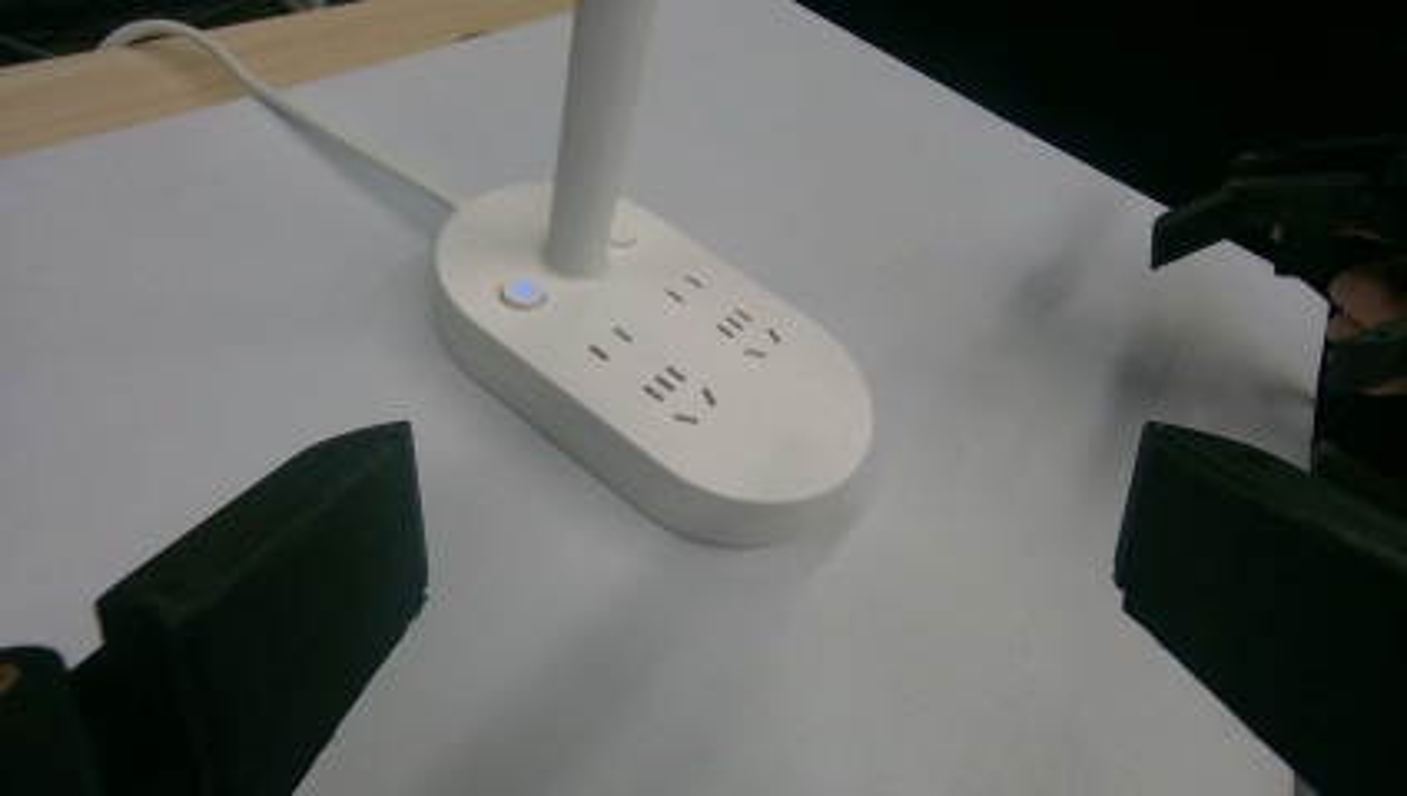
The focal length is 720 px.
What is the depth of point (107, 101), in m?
0.34
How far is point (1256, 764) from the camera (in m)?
0.25
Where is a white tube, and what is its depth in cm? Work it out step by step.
Pixel: (589, 203)
Opposite edges: (561, 129), (626, 140)
Size in the image = sqrt((626 - 561)**2 + (140 - 129)**2) = 66 px
Actual size ~ 2.1 cm
Depth = focal length * actual size / size in the image = 720 * 2.1 / 66 = 22.9 cm
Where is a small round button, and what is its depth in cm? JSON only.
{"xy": [525, 296], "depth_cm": 25.1}
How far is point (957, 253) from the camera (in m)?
0.40
